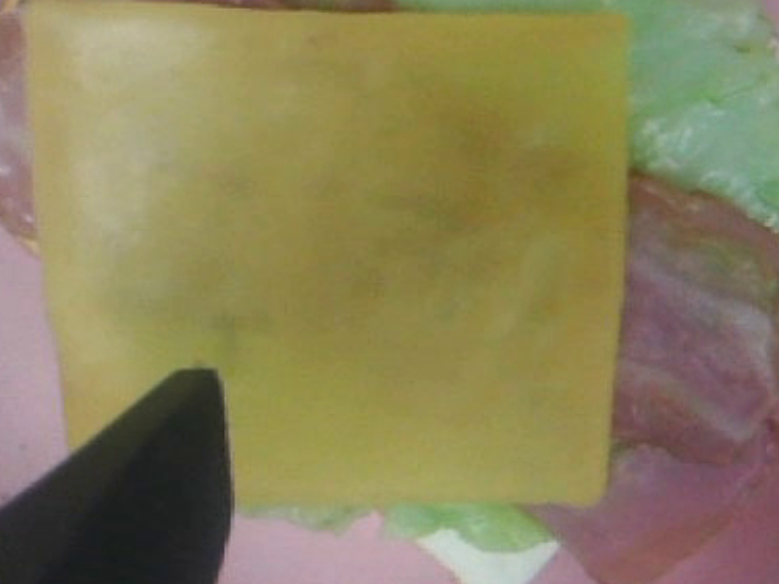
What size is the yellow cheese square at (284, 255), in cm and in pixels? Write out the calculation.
Physical size ≈ 8.4 cm
Edge pixels: (43, 247), (622, 267)
Size in pixels = sqrt((622 - 43)^2 + (267 - 247)^2) = 579 px
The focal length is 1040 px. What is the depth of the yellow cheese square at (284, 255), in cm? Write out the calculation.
Distance from the camera = focal length * physical size / size in pixels = 1040 * 8.4 / 579 = 15.1 cm
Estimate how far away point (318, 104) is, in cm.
14.4
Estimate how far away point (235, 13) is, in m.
0.14
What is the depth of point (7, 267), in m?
0.17
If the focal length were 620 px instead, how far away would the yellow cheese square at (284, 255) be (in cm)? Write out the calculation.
Distance from the camera = focal length * physical size / size in pixels = 620 * 8.4 / 579 = 9.0 cm
